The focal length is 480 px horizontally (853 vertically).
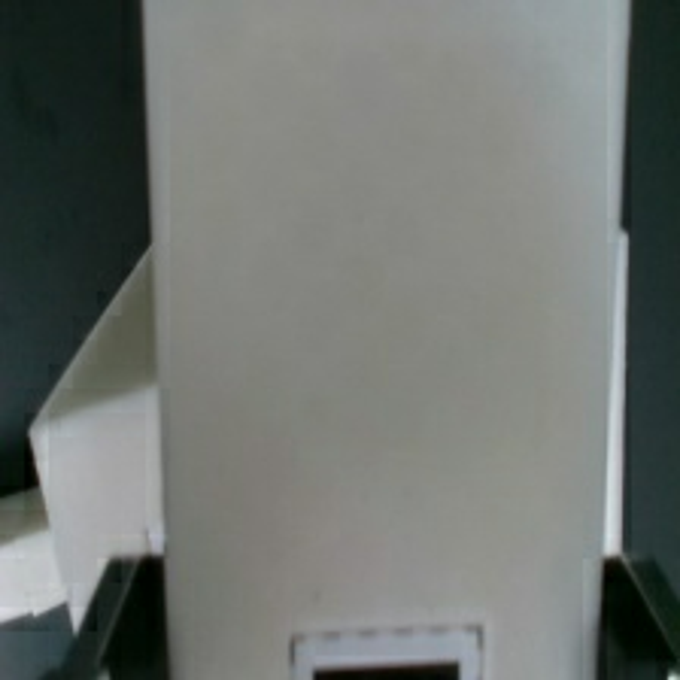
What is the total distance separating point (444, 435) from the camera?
7.4cm

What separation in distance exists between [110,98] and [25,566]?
117mm

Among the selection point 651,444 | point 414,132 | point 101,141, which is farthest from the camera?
point 651,444

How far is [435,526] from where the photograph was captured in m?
0.076

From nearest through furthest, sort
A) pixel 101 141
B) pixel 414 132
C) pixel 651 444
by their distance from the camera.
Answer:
pixel 414 132
pixel 101 141
pixel 651 444

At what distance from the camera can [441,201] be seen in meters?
0.071

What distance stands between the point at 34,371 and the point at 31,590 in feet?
0.179

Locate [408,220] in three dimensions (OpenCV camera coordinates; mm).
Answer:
(9, -10, 71)

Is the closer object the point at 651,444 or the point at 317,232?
the point at 317,232

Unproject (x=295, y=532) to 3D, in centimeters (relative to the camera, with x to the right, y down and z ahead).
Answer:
(-0.8, 1.7, 7.5)

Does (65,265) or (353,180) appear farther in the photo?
(65,265)

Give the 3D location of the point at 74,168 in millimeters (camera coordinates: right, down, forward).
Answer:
(-117, -40, 207)

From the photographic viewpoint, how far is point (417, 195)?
7.1cm

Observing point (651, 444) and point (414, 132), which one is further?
point (651, 444)

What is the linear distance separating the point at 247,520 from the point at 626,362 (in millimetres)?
246

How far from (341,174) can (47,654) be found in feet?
0.818

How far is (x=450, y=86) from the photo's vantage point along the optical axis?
0.069m

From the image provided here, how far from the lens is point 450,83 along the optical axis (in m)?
0.069

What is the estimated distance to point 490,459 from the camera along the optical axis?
0.246 feet

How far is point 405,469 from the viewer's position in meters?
0.074

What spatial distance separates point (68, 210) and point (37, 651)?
128 mm

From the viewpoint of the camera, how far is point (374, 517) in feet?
0.246
